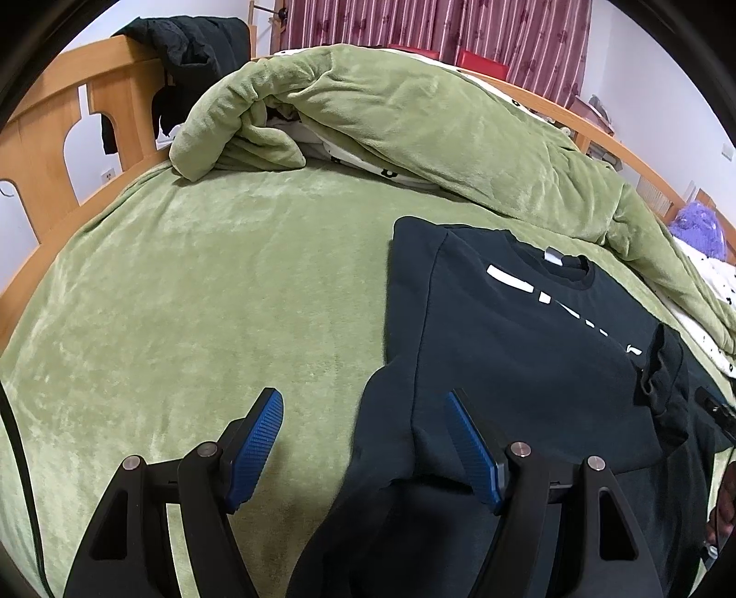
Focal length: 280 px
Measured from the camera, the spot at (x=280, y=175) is 44.4 cm away.
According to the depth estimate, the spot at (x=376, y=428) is 16.9 cm from the camera.
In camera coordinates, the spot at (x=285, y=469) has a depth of 16.4 cm.
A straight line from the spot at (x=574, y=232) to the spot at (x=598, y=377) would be 34.0 cm long.
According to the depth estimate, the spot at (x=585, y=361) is 23.0 cm from the camera.
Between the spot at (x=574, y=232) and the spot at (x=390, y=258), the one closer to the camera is the spot at (x=390, y=258).
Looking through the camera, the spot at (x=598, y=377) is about 22.1 cm away.
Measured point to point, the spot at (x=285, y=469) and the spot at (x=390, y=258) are 23.8 cm apart.
